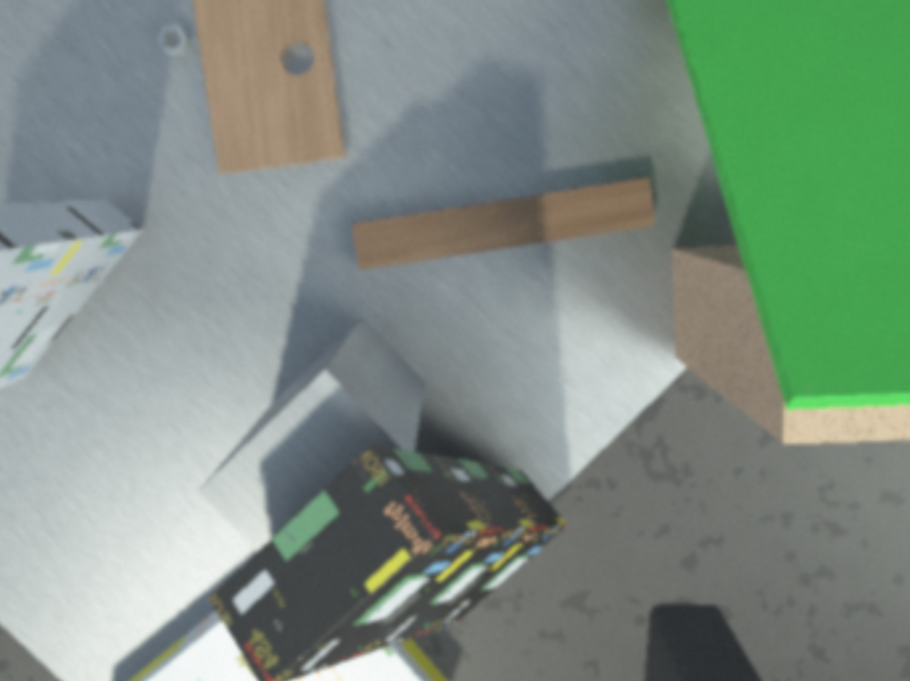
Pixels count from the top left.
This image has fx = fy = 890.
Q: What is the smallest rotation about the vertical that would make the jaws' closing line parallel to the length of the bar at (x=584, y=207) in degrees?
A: 9 degrees.
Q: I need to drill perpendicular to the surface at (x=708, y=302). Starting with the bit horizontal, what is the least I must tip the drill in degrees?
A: 0 degrees.
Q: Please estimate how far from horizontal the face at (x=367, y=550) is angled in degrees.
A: 27 degrees.
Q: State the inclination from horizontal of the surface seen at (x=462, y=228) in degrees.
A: 0 degrees.
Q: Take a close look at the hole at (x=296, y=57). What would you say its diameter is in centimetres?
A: 1.2 cm.
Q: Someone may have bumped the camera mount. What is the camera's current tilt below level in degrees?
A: 80 degrees.
